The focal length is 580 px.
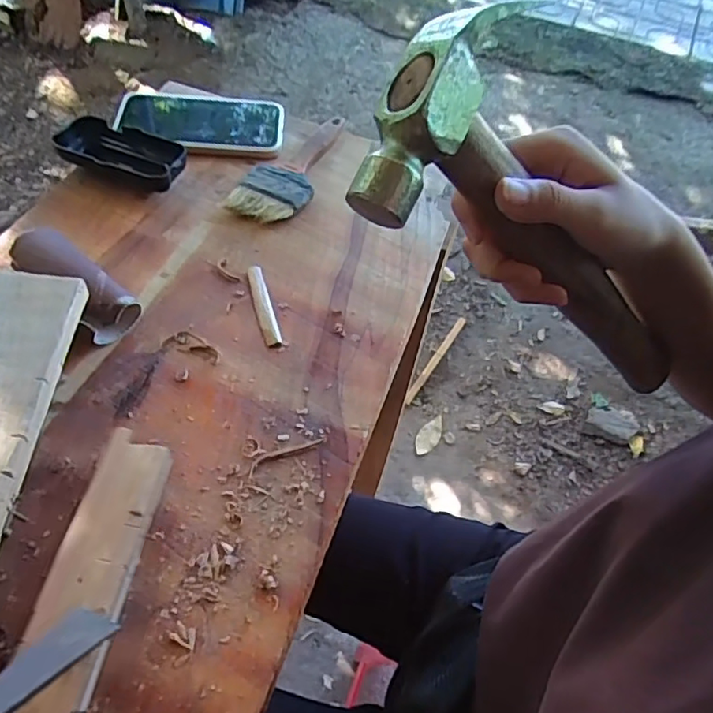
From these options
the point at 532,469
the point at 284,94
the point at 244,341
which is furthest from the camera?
the point at 284,94

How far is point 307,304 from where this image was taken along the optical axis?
0.45 metres

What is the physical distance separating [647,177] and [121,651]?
1.96 m

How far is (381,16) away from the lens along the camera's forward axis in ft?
6.76

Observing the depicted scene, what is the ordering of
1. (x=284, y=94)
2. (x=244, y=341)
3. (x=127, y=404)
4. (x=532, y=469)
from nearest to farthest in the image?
(x=127, y=404) < (x=244, y=341) < (x=532, y=469) < (x=284, y=94)

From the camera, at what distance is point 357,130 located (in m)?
1.87

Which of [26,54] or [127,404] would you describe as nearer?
[127,404]

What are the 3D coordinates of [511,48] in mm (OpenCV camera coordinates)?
(538, -1068, 2012)

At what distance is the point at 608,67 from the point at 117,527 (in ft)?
7.24

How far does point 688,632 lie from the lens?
0.23 m

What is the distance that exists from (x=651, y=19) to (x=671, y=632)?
102.13 inches

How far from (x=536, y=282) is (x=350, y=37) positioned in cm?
204.2

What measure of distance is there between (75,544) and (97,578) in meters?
0.02

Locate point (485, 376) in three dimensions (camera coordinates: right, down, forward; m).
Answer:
(0.330, 0.051, 1.484)

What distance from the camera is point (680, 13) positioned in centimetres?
221.4

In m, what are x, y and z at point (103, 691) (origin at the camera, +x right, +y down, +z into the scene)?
(-0.126, 0.167, 0.290)

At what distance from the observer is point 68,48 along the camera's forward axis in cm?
206.7

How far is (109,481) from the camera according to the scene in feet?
1.07

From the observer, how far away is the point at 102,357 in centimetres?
40.1

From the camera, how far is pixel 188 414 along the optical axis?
1.258ft

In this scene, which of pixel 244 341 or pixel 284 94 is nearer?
pixel 244 341

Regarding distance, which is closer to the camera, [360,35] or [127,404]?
[127,404]

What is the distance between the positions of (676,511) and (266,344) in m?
0.28
